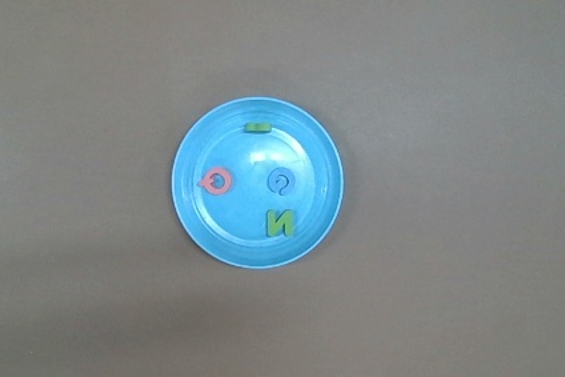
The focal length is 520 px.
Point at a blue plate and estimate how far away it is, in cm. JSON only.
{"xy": [257, 167], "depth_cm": 61.2}
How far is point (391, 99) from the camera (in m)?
0.608
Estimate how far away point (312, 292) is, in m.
0.628
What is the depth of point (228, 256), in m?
0.606
